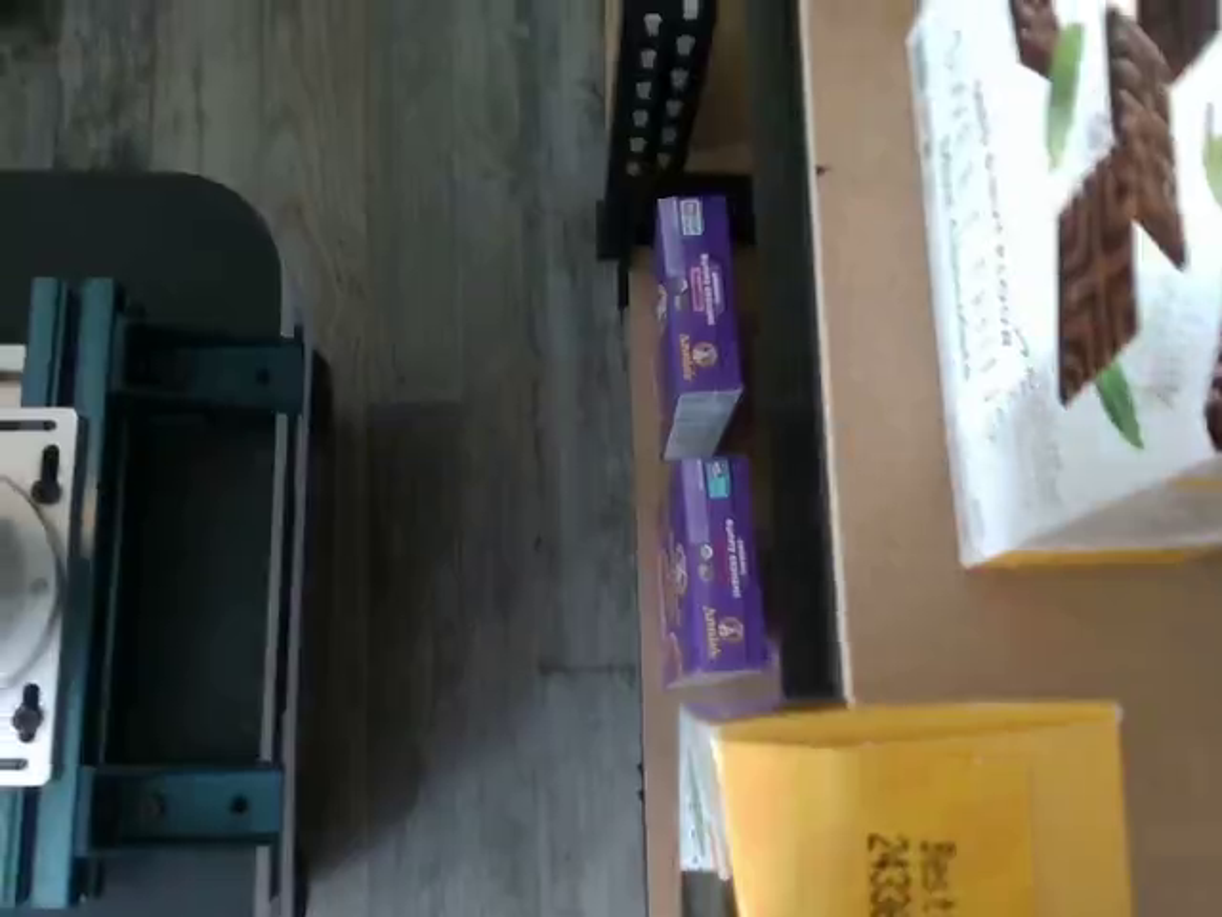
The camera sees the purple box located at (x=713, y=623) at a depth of 727 mm.
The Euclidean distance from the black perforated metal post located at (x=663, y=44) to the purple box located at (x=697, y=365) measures 207 mm.
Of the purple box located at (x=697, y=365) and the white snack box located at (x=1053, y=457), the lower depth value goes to the white snack box.
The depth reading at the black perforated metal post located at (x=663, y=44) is 750 mm.
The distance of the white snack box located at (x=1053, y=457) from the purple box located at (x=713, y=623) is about 510 mm.
